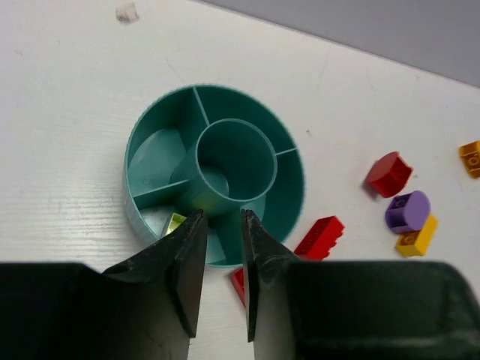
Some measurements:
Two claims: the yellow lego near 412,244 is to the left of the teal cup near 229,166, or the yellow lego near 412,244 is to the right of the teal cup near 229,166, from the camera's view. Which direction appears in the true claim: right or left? right
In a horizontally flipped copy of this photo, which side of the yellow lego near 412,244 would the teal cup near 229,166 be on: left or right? right
